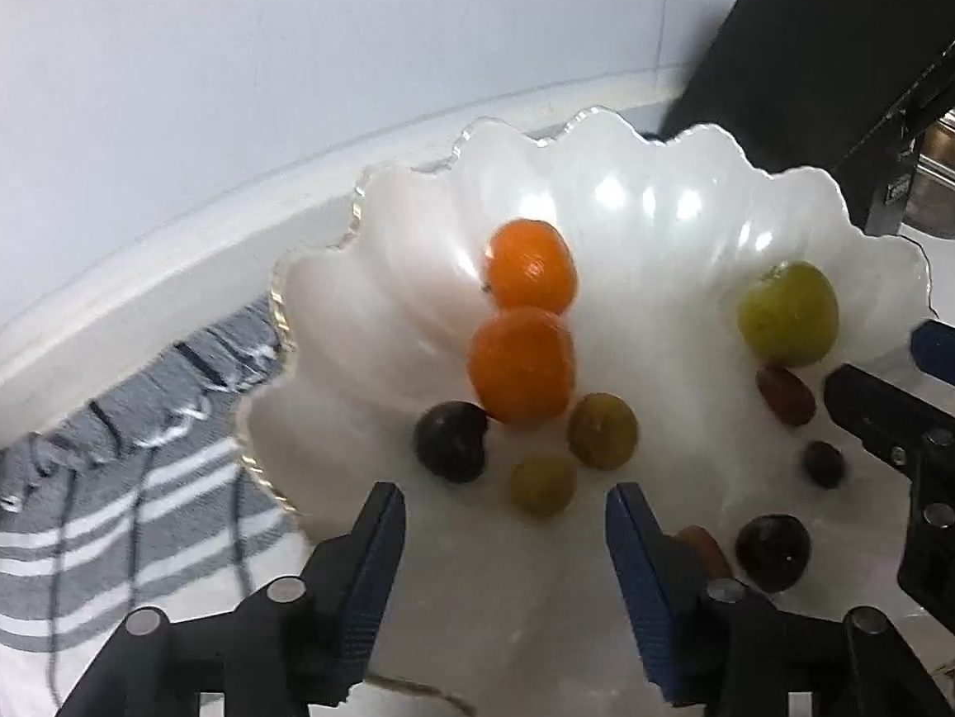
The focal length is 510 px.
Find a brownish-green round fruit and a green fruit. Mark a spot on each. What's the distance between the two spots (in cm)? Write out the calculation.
Brownish-green round fruit: pixel (604, 428), depth ≈ 17.5 cm
Green fruit: pixel (788, 320), depth ≈ 18.9 cm
Offset in the image plane ≈ 9.4 cm
Depth offset = 18.9 − 17.5 = 1.4 cm
Straight-line distance = √(offset in the image plane² + depth offset²) = √(9.4² + 1.4²) = 9.5 cm
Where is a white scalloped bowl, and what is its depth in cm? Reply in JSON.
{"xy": [503, 610], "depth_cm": 14.9}
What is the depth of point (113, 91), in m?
0.149
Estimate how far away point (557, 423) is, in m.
0.200
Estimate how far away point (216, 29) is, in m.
0.160
